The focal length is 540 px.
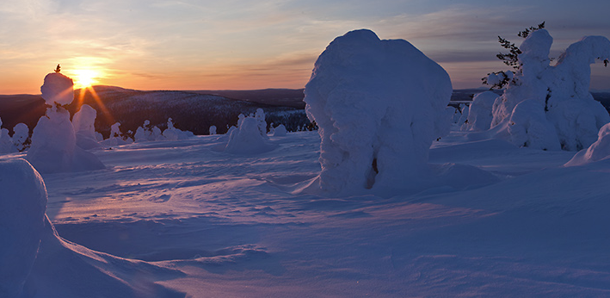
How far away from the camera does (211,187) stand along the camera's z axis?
17451 mm

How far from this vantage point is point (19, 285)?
4.89 m

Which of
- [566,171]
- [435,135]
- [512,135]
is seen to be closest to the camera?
[566,171]

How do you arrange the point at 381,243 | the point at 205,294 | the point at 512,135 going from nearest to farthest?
the point at 205,294 < the point at 381,243 < the point at 512,135

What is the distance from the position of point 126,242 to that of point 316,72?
7346 mm

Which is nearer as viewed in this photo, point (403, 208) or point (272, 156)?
point (403, 208)

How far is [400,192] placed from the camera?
46.3 feet

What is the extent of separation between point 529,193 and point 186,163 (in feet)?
63.1

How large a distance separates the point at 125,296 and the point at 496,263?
4.37 metres

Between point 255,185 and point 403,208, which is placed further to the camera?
point 255,185

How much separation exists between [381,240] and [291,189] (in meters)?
7.69

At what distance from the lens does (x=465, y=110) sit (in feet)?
189

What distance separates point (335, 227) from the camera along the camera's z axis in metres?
10.3

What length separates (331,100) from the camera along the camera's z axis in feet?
48.6

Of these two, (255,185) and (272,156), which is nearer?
(255,185)

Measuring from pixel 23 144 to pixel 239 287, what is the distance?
2272 inches

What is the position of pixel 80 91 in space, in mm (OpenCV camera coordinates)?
(-13738, -3541, 36126)

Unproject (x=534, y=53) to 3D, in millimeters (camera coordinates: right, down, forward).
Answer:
(11877, -4867, 26177)

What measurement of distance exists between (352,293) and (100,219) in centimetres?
715

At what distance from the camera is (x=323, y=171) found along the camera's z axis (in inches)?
601

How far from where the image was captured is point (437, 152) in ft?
79.3

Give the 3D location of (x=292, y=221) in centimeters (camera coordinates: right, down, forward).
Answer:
(-18, 153, 1126)

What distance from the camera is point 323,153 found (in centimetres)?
1512
